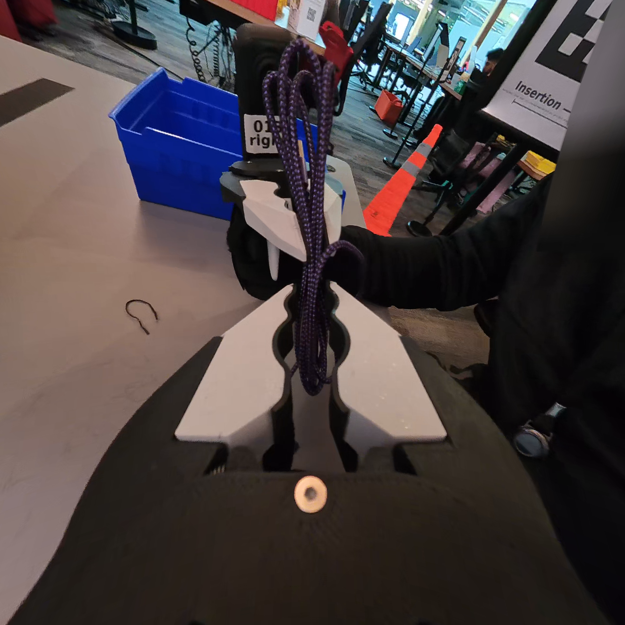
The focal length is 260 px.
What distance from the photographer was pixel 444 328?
1579mm

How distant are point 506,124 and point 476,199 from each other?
13.3 cm

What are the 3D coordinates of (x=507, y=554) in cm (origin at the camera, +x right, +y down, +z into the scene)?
(3.1, 3.9, 4.2)

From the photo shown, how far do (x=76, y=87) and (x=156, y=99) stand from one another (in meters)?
0.24

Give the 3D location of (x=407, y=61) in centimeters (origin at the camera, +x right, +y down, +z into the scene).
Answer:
(135.5, -359.2, 374.5)

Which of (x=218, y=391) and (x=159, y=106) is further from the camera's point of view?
(x=159, y=106)

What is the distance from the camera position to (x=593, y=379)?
228mm

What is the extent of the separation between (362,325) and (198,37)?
4.90 meters

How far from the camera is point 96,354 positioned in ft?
0.77

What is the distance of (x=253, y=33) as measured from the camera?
17.1 cm

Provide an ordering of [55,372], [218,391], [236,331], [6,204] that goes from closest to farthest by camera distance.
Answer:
1. [218,391]
2. [236,331]
3. [55,372]
4. [6,204]

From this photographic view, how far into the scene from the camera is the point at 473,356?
4.971 feet

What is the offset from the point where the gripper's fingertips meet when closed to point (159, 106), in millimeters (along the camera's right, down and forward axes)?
(-234, -300, 251)

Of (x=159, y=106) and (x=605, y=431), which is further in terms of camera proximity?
(x=159, y=106)

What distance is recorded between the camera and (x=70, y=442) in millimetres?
193

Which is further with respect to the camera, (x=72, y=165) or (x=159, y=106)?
(x=159, y=106)

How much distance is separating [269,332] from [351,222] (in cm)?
47.4

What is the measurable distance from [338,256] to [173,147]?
0.23 meters

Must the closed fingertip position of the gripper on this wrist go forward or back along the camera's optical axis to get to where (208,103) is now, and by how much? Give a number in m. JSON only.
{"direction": "forward", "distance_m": 0.285}

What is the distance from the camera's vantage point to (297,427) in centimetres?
25.4

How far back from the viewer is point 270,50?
0.18m

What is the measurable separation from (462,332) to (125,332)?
1761mm

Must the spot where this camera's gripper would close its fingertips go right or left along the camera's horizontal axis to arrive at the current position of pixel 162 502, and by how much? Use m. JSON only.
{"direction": "left", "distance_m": 0.028}

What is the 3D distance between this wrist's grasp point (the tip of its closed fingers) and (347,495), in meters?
0.11

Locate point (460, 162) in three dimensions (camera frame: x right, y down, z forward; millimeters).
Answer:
(1194, -1207, 2111)

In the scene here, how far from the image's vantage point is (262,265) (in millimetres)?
226

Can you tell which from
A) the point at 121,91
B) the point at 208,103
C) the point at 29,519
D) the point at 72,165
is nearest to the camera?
the point at 29,519
